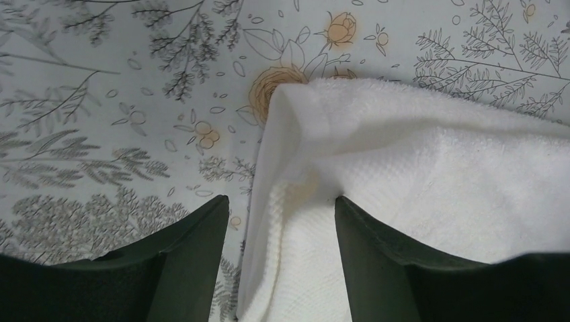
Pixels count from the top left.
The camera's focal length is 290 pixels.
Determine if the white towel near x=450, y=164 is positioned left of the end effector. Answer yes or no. No
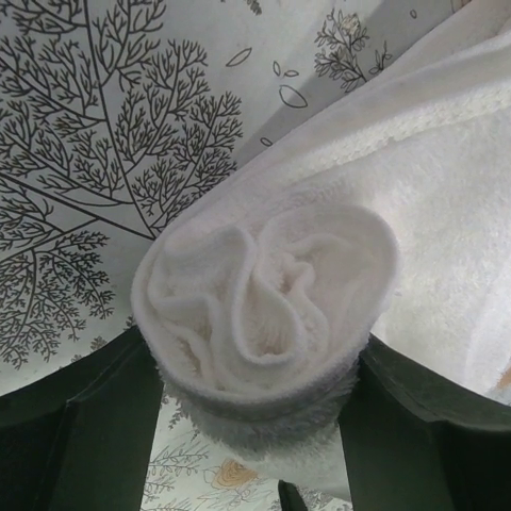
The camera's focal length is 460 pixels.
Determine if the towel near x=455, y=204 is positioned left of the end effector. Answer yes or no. No
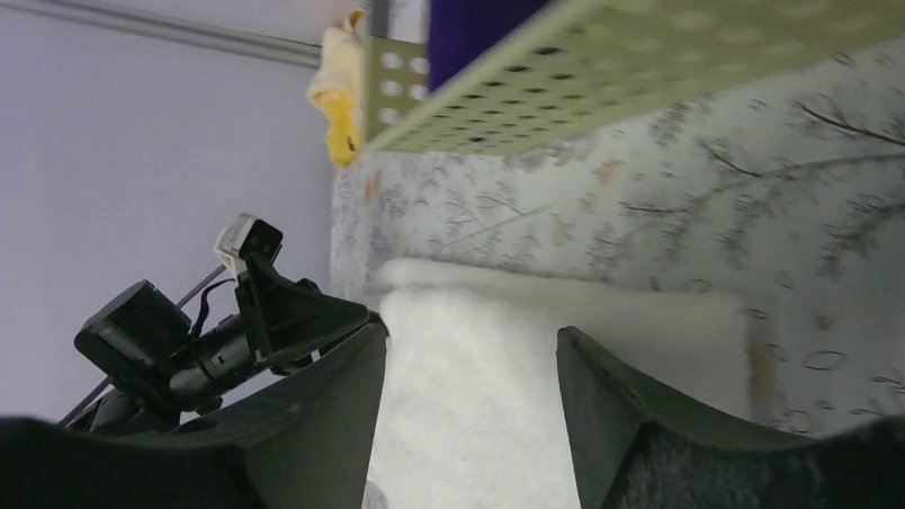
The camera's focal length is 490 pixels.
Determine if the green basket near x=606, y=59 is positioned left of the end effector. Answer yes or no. No
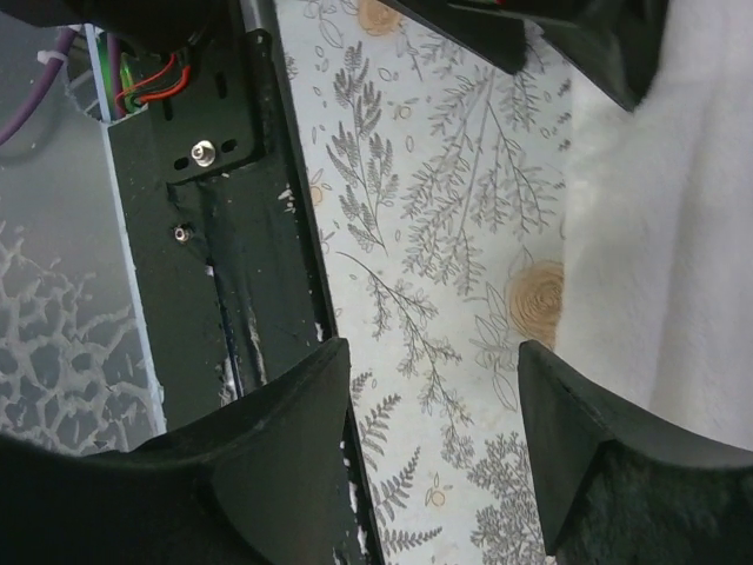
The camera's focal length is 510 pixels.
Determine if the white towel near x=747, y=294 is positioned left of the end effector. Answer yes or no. No
